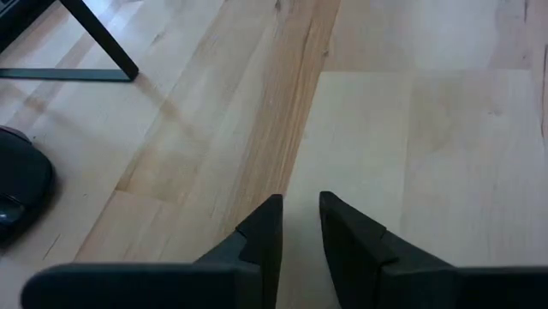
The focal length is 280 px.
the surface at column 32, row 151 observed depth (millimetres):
150
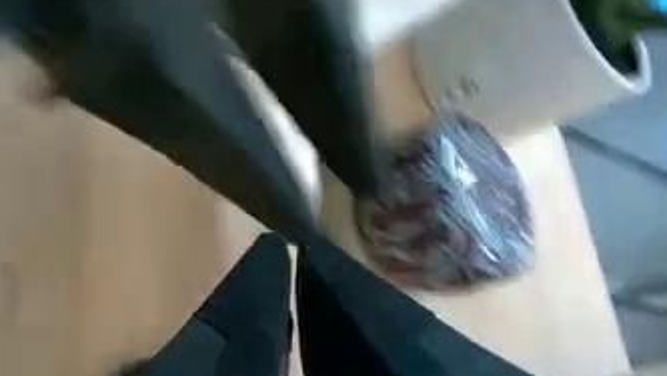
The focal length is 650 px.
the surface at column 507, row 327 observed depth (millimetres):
290
